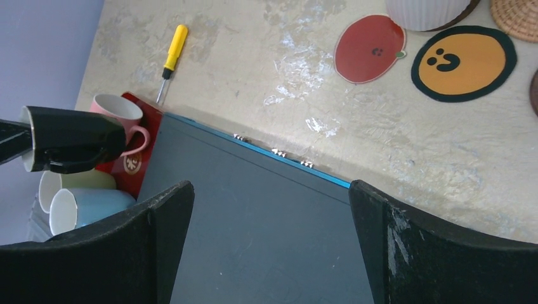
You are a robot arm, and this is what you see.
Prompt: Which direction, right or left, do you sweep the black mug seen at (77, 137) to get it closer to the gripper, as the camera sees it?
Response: right

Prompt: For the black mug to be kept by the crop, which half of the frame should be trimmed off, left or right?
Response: right

